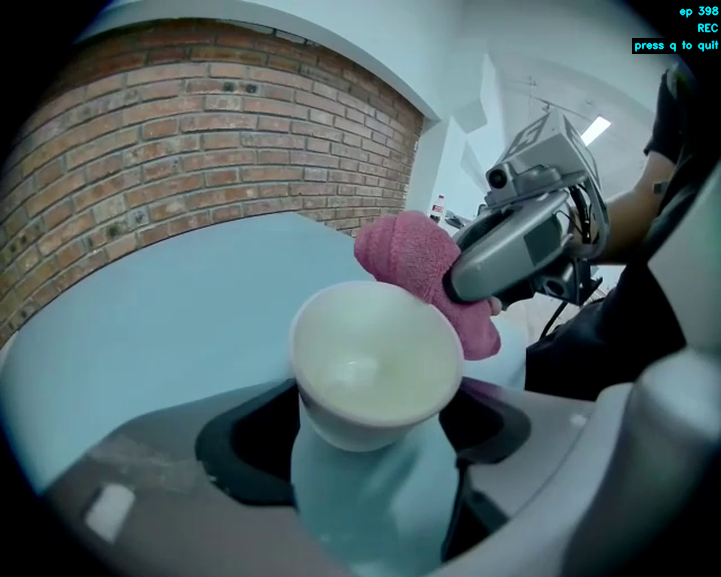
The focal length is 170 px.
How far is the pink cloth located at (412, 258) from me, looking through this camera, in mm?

89 mm.

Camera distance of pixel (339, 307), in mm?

104 mm.

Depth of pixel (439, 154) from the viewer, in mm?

815 mm.

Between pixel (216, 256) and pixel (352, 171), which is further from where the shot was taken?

Pixel (352, 171).

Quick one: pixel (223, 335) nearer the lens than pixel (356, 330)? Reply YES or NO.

NO.

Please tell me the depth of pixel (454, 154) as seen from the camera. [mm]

886 mm.

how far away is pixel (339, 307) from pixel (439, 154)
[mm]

1204 mm.

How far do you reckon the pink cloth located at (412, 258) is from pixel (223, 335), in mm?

197 mm.

